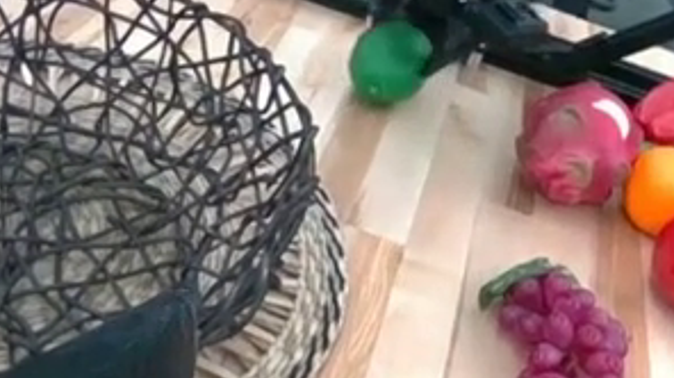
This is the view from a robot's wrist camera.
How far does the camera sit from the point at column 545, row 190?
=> ~56.0 centimetres
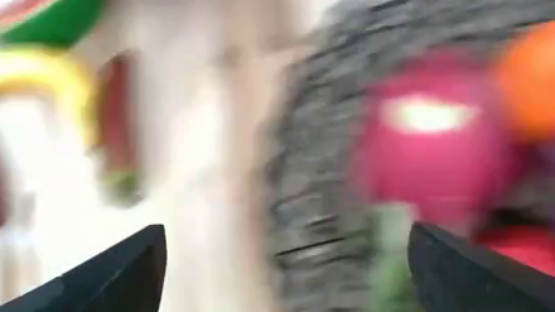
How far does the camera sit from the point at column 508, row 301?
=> ~7.3 centimetres
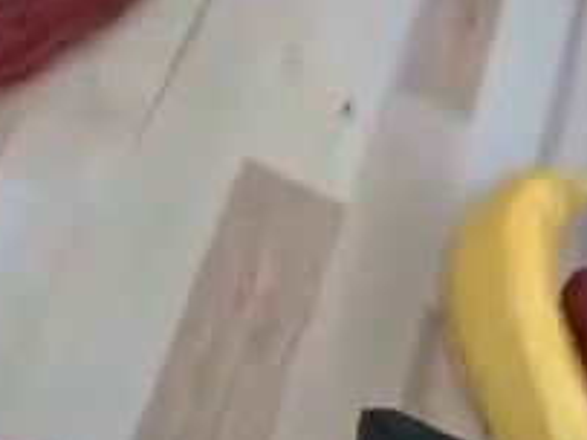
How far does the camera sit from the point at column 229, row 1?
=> ~43.2 centimetres
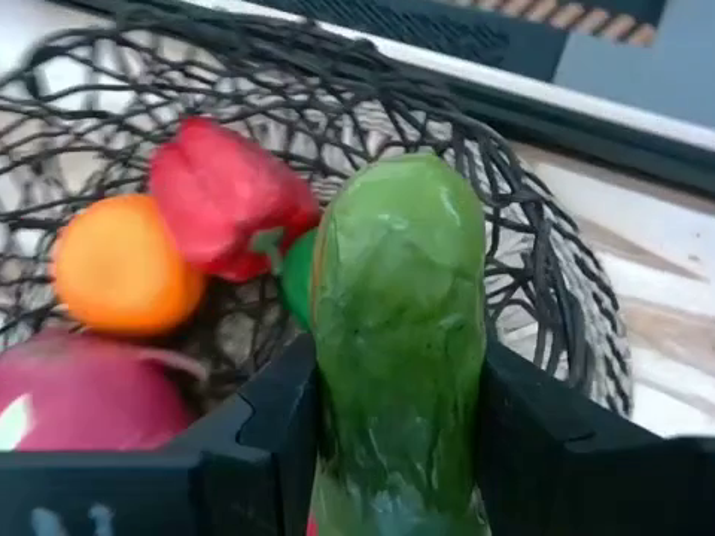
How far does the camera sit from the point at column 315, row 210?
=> ~24.5 centimetres
